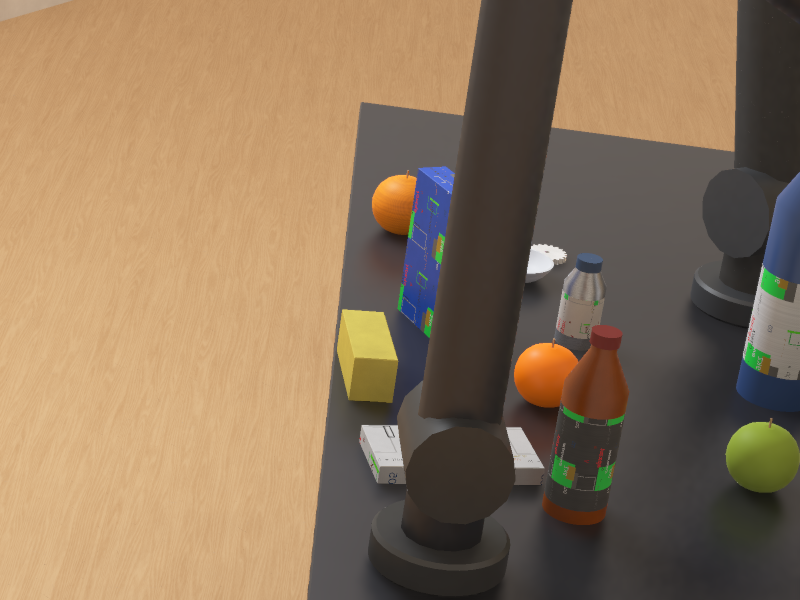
(1) If you stretched a string from the block at (367, 356) straight to the bottle at (581, 303), how long would it be?
Solution: 0.32 m.
(2) Distance, point (118, 285) to point (415, 262)?
Solution: 1.79 m.
(3) Estimate how far from the lens point (118, 285) is.
Solution: 4.25 m.
(4) Calculate the distance from point (357, 510) to point (305, 546).
Solution: 1.31 m.
(5) Find the real distance, not the image one, between point (797, 432) and point (747, 232).
Solution: 0.31 m.
(6) i need the depth for point (357, 510)
Solution: 2.14 m.
(7) Which sits closer to the camera, point (797, 432) or point (185, 190), in this frame?
Solution: Point (797, 432).
